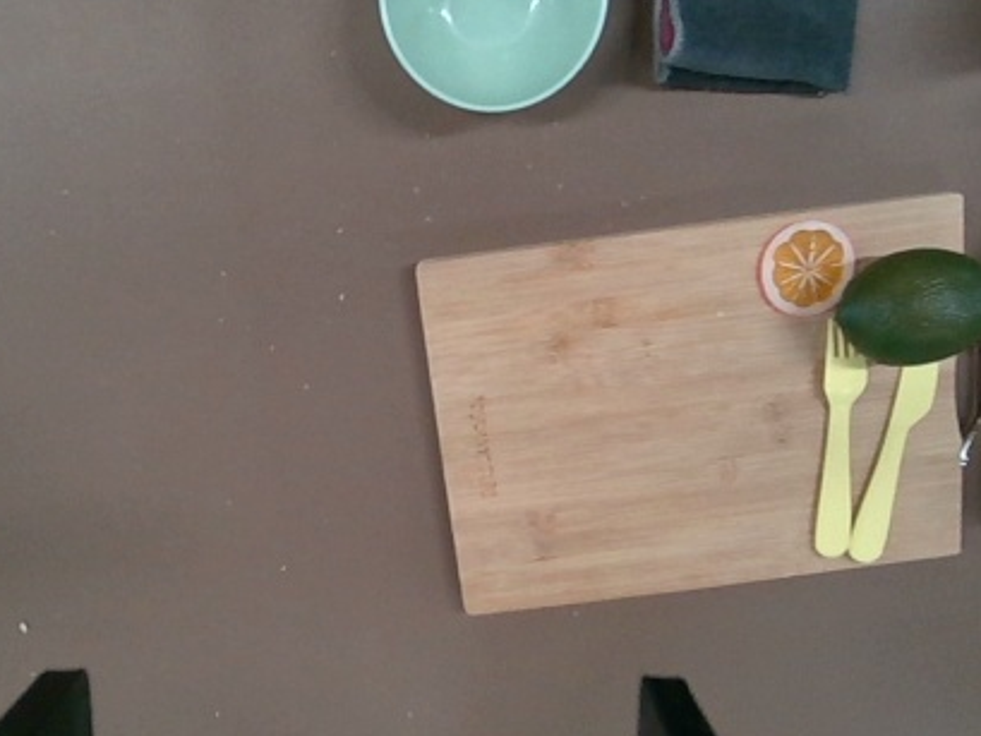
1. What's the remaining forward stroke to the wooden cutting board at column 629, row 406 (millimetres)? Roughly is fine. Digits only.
415
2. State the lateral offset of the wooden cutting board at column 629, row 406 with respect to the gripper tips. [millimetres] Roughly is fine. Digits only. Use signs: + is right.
+136
